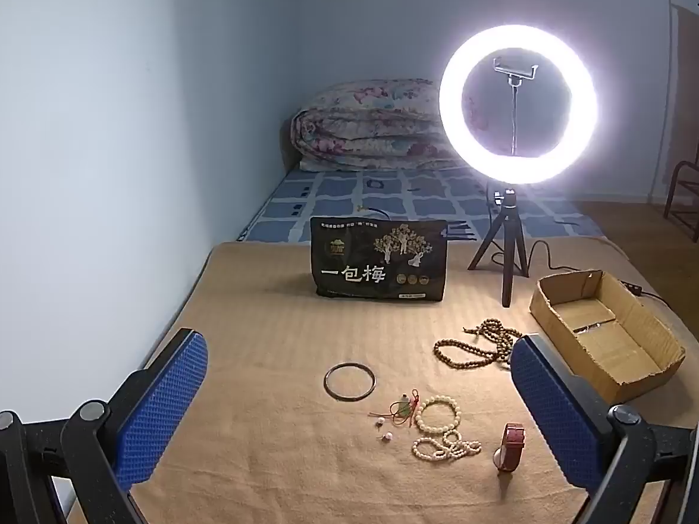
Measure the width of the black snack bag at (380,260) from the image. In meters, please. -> 0.144 m
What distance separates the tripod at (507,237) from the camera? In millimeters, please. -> 611 mm
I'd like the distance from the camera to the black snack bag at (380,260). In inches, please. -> 24.7 in
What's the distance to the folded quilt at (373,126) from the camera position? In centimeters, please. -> 130.4 cm
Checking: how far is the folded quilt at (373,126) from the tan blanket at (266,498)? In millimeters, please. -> 1208 mm
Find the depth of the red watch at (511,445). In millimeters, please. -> 313 mm
